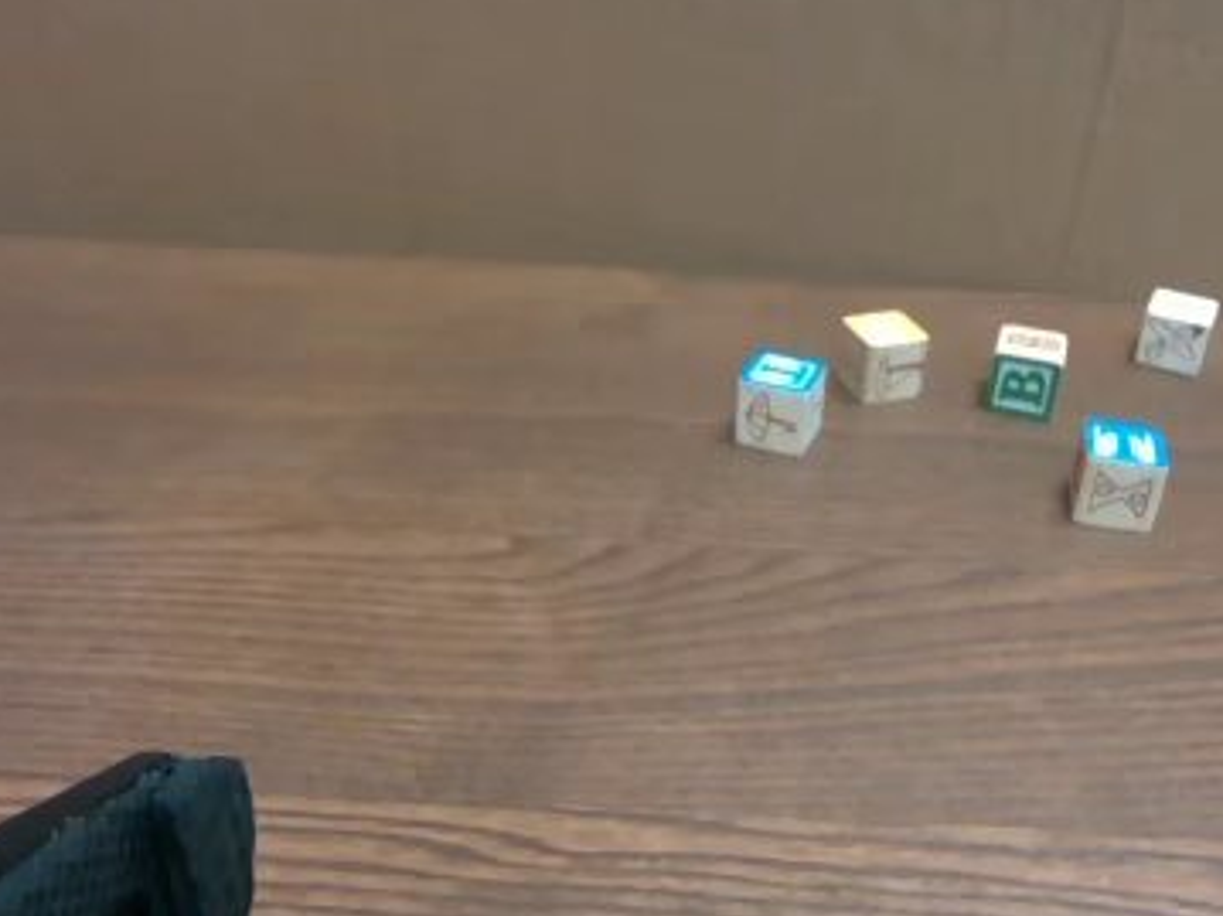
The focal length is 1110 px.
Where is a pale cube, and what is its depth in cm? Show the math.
Position in the image: (1125, 461)
Edge pixels: (1112, 526), (1133, 422)
Span in the image = sqrt((1133 - 1112)**2 + (526 - 422)**2) = 106 px
True span ~ 4.0 cm
Distance from the camera = focal length * true span / span in the image = 1110 * 4.0 / 106 = 41.9 cm
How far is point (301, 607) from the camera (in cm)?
35.9
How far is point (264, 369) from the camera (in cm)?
49.7
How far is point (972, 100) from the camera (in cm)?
57.4
